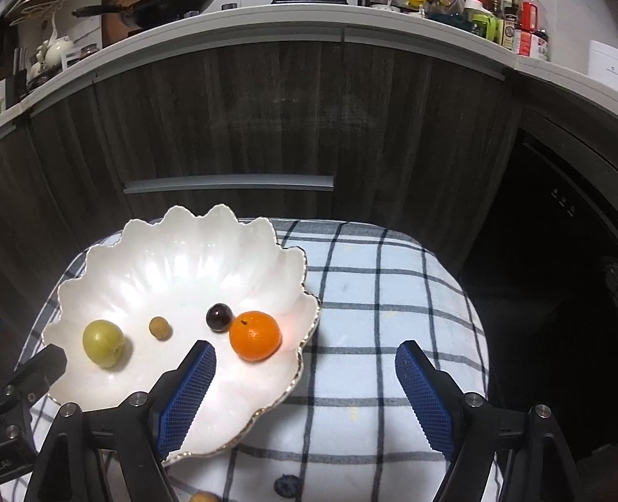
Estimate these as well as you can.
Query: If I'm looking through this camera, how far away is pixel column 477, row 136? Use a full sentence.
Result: Measured from the camera, pixel column 477, row 136 is 49.2 cm away.
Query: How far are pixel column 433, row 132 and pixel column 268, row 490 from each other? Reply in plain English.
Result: Straight-line distance, pixel column 433, row 132 to pixel column 268, row 490: 64.4 cm.
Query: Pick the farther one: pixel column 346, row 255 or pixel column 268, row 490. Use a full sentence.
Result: Of pixel column 346, row 255 and pixel column 268, row 490, the one farther from the camera is pixel column 346, row 255.
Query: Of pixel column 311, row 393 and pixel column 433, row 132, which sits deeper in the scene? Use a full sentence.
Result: Of the pair pixel column 311, row 393 and pixel column 433, row 132, the one farther out is pixel column 433, row 132.
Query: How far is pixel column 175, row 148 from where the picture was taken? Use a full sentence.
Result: The distance between the lens and pixel column 175, row 148 is 56.5 cm.
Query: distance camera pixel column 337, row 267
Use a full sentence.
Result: In camera coordinates, pixel column 337, row 267 has a depth of 33.3 cm.
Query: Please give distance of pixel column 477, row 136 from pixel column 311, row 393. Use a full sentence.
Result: The straight-line distance between pixel column 477, row 136 and pixel column 311, row 393 is 60.6 cm.
